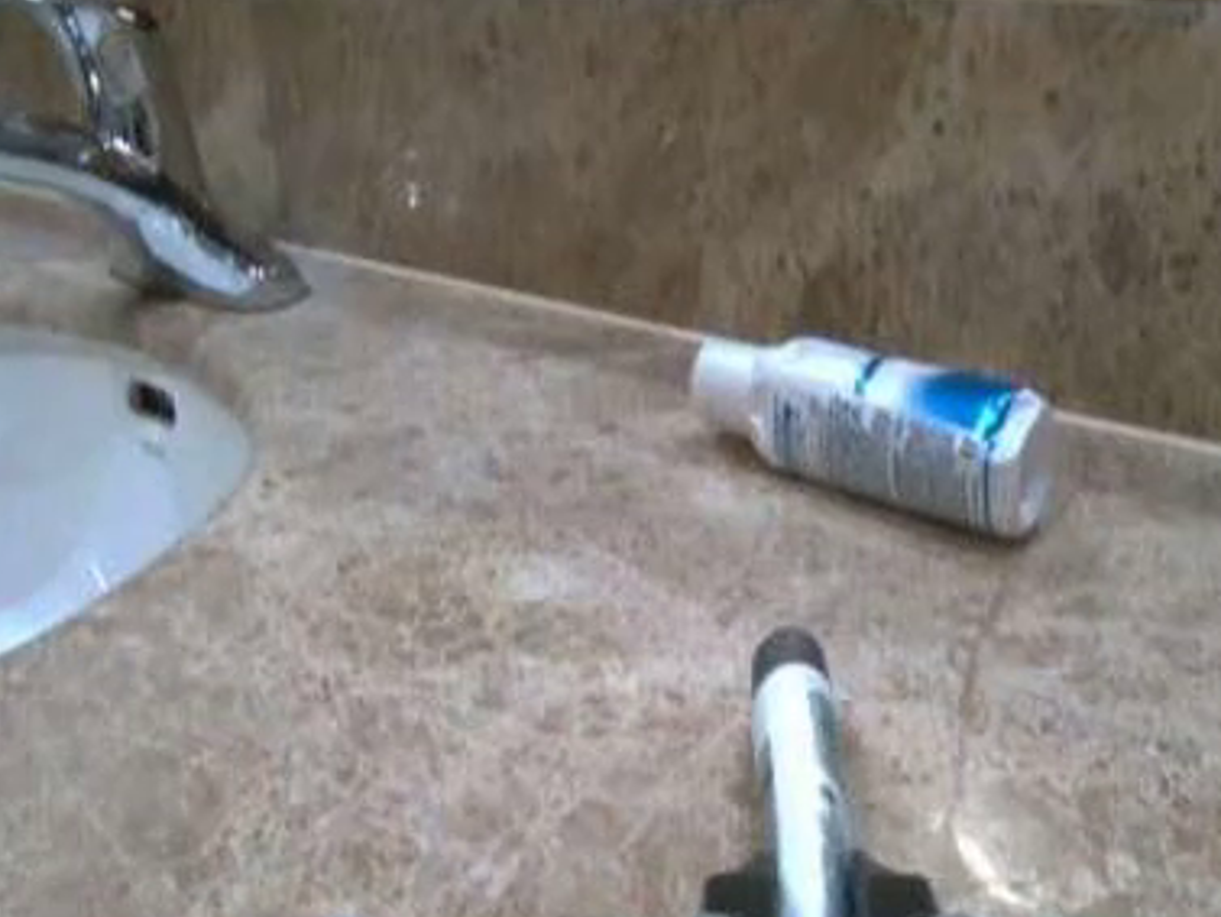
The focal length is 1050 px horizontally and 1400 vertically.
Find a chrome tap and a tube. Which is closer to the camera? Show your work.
Chrome tap: pixel (79, 157), depth ≈ 53.2 cm
Tube: pixel (876, 426), depth ≈ 36.5 cm
Depths: 36.5 < 53.2
Closer: tube
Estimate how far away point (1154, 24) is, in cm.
37.9
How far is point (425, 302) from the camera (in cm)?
57.0
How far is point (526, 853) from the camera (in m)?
0.25
